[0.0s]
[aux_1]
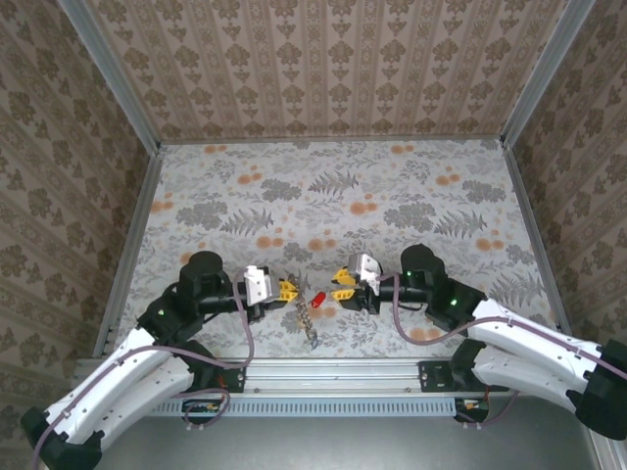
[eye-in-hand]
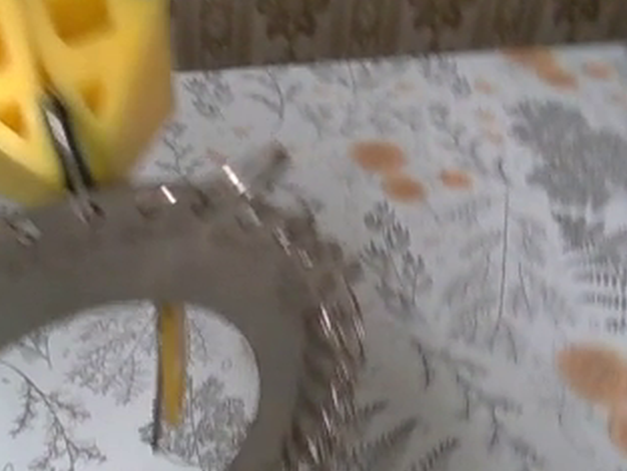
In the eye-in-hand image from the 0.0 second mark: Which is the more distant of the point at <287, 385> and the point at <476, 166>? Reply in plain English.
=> Looking at the point at <287, 385> and the point at <476, 166>, the one further back is the point at <476, 166>.
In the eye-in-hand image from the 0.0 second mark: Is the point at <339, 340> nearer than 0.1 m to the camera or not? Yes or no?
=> no
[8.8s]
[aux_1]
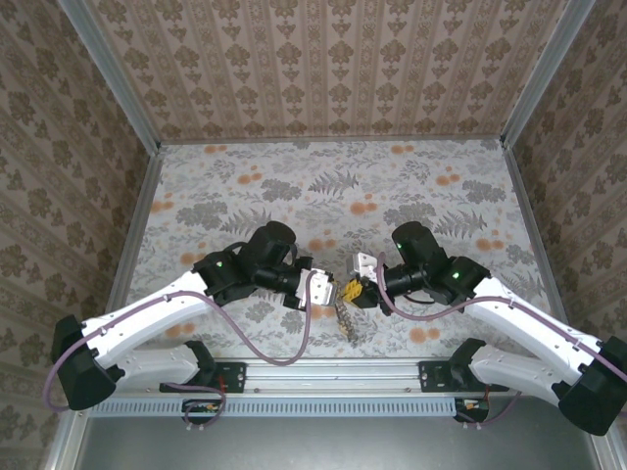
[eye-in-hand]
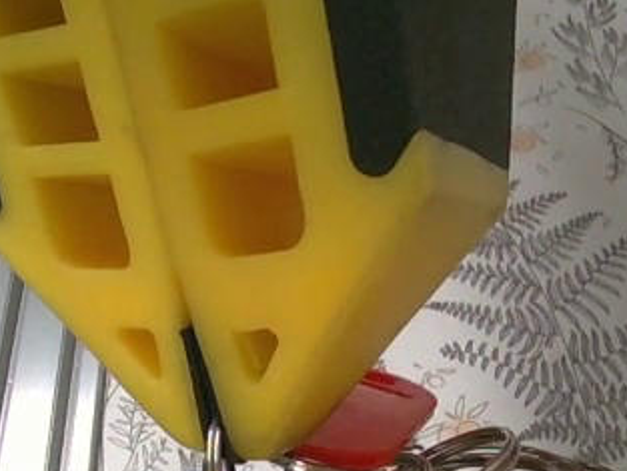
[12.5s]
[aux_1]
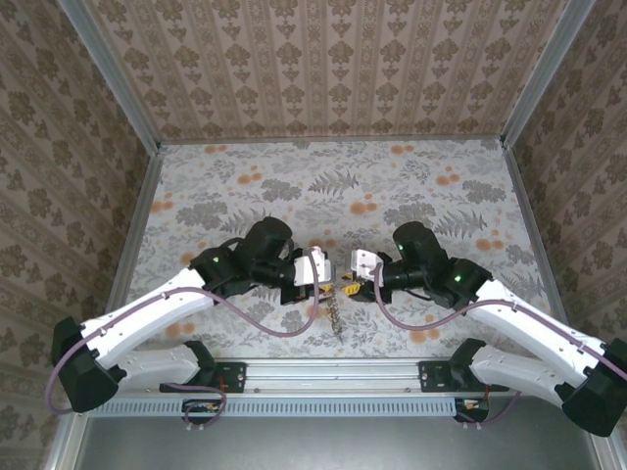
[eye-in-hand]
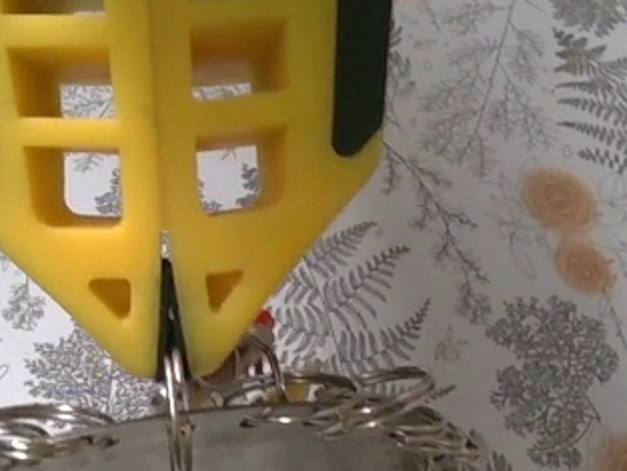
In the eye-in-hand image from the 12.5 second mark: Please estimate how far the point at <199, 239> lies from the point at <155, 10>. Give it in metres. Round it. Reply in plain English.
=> The 3D distance between the point at <199, 239> and the point at <155, 10> comes to 0.03 m.
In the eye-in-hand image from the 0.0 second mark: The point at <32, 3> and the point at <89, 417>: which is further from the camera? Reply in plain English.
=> Of the point at <32, 3> and the point at <89, 417>, the more remote from the camera is the point at <89, 417>.
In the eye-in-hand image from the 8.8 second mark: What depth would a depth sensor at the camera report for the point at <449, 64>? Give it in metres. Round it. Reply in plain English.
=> Measured from the camera, the point at <449, 64> is 0.07 m away.
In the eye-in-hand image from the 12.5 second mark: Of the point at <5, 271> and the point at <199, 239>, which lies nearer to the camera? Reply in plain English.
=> Of the point at <5, 271> and the point at <199, 239>, the shallower in depth is the point at <199, 239>.
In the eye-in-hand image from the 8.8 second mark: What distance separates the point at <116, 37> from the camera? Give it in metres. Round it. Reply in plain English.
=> The depth of the point at <116, 37> is 0.07 m.
